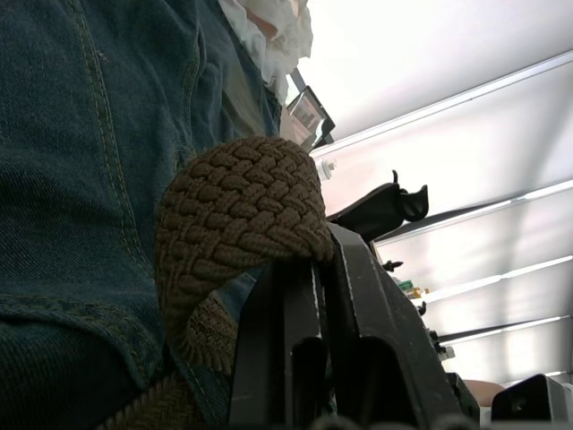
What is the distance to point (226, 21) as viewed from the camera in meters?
0.46

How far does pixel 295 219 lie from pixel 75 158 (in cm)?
11.5

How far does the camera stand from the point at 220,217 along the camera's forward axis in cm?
7.2

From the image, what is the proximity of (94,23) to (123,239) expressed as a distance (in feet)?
0.42

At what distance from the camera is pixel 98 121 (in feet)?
0.55

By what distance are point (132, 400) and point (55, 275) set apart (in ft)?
0.16

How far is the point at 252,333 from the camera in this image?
0.06 meters

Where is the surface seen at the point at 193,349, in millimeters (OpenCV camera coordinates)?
(-25, 36, 95)

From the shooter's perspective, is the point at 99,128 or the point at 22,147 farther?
the point at 99,128

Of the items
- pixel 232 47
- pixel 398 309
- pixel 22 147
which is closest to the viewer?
pixel 398 309

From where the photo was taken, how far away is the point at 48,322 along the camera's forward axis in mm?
101

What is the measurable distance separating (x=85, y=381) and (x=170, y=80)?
0.679 feet

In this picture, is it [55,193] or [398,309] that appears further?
[55,193]

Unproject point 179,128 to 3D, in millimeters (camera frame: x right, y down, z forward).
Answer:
(-72, -59, 240)

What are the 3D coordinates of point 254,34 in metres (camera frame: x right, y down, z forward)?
(-0.045, -0.260, 0.504)

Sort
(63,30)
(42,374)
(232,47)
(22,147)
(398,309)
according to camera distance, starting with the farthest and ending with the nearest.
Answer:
(232,47) → (63,30) → (22,147) → (42,374) → (398,309)

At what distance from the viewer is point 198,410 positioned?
0.13 meters

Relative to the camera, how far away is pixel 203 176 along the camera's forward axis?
0.250 feet

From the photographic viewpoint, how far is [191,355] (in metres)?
0.10

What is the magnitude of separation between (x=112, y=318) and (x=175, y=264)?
0.07 metres

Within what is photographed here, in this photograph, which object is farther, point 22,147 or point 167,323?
point 22,147

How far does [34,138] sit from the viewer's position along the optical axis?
12.8 centimetres

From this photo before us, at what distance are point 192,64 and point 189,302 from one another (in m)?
0.27
